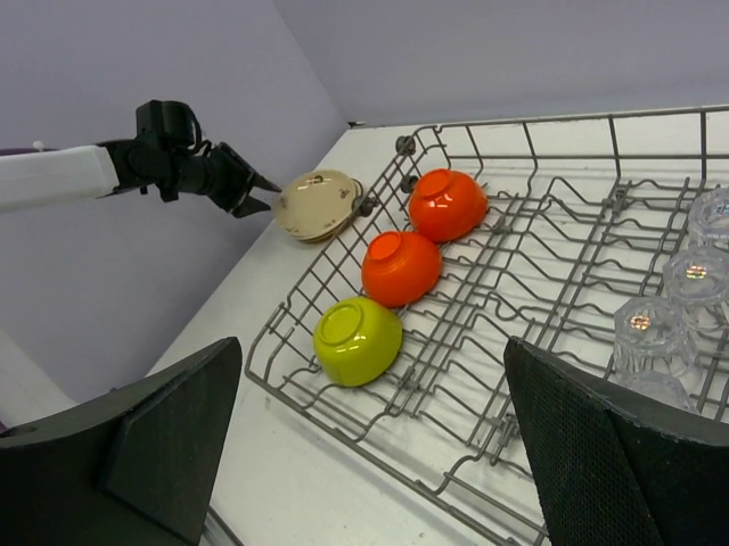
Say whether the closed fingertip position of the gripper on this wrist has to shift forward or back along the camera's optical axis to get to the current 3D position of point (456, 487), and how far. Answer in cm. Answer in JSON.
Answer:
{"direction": "forward", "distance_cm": 25.8}

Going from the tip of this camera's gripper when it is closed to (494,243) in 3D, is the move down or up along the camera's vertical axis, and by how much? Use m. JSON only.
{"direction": "up", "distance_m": 0.064}

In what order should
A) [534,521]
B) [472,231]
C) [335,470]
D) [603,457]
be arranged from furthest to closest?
[472,231] → [335,470] → [534,521] → [603,457]

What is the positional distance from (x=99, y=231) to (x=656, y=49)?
2.779ft

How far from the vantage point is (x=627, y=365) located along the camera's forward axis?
0.352 m

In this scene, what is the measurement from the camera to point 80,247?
0.716 m

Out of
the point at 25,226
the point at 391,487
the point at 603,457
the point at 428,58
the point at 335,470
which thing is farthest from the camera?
the point at 428,58

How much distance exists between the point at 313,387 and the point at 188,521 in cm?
47.1

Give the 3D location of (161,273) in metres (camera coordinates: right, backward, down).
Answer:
(-0.387, -0.812, -0.012)

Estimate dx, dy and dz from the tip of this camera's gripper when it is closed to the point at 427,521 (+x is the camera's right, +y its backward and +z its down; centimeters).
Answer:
(5.0, -25.2, 20.0)

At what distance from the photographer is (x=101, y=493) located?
0.075 meters

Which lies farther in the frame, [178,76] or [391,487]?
[178,76]

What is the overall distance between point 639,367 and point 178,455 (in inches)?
13.61

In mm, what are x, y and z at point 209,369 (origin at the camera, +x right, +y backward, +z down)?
(-44, -120, 24)

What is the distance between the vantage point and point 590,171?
562 mm

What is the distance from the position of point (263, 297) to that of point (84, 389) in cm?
34.9

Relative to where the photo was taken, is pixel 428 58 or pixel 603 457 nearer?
pixel 603 457

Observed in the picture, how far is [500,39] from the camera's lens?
656mm

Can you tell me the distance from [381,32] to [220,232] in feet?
1.551

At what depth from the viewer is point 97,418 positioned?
0.081 meters

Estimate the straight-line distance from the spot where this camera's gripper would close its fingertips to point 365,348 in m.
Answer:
0.359

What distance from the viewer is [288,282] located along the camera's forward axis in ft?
2.433

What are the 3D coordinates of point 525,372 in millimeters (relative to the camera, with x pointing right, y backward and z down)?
(43, -126, 26)

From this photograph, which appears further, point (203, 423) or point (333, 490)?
point (333, 490)

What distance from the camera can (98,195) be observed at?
0.528m

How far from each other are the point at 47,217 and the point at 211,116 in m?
0.322

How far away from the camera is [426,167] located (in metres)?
0.750
